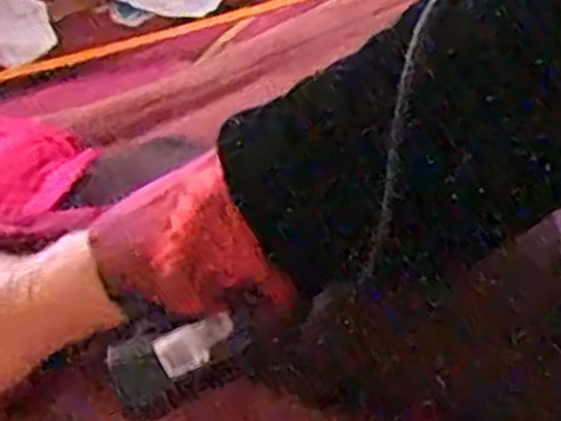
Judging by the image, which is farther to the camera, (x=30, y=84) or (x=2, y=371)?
(x=30, y=84)

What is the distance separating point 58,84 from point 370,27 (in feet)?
0.894

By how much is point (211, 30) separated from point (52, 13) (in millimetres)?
163

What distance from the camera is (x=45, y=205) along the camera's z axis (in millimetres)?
571

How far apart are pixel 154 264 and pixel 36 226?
0.496ft

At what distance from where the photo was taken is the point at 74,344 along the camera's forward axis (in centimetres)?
43.8

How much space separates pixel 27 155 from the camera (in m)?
0.599

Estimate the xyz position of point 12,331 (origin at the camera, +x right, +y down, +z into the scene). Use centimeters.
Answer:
(-12.5, 5.6, 44.0)

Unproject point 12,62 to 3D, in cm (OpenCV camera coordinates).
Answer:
(-23.7, -13.2, 82.3)

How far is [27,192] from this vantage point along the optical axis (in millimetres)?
575

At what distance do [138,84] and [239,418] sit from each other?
0.391 m

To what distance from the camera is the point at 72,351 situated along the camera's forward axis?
440mm

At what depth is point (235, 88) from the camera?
2.296 feet

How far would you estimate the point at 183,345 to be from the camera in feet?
1.364

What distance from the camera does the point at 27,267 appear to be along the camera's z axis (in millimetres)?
452

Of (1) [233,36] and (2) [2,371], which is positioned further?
(1) [233,36]

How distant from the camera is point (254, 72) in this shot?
70.7 centimetres

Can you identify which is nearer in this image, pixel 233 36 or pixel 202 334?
pixel 202 334

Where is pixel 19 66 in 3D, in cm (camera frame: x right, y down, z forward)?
(-23.0, -12.7, 81.9)

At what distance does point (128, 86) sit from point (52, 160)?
17.4cm

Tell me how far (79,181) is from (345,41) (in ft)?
0.867
